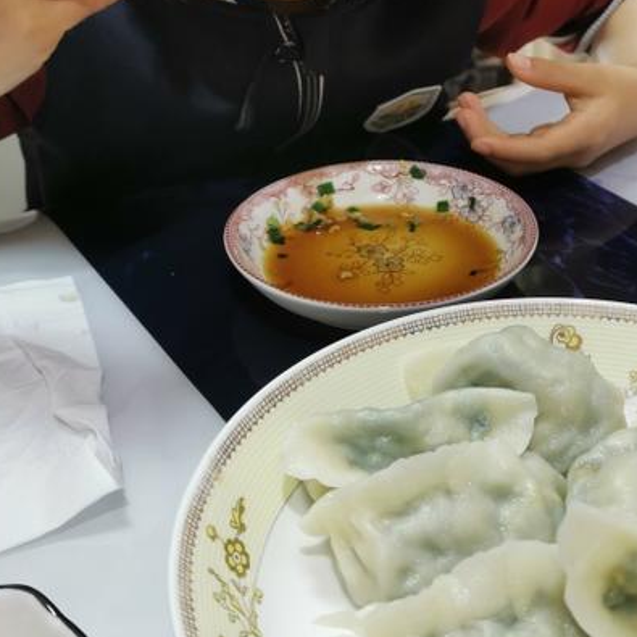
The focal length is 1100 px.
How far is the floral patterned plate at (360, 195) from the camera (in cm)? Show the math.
Edges: (239, 274), (526, 202)
Actual span ≈ 10.9 cm
Span in the image = √((526 - 239)² + (274 - 202)²) = 296 px
Depth = focal length · actual span / span in the image = 1100 · 10.9 / 296 = 40.5 cm
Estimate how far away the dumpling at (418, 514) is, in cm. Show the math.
Edges: (334, 565), (560, 476)
Actual span ≈ 5.5 cm
Span in the image = √((560 - 334)² + (565 - 476)²) = 243 px
Depth = focal length · actual span / span in the image = 1100 · 5.5 / 243 = 24.9 cm
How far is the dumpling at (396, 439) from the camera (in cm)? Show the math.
Edges: (286, 460), (538, 411)
Actual span ≈ 6.4 cm
Span in the image = √((538 - 286)² + (460 - 411)²) = 257 px
Depth = focal length · actual span / span in the image = 1100 · 6.4 / 257 = 27.4 cm
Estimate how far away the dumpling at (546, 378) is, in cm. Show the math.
Edges: (463, 346), (610, 434)
Actual span ≈ 4.4 cm
Span in the image = √((610 - 463)² + (434 - 346)²) = 171 px
Depth = focal length · actual span / span in the image = 1100 · 4.4 / 171 = 28.3 cm
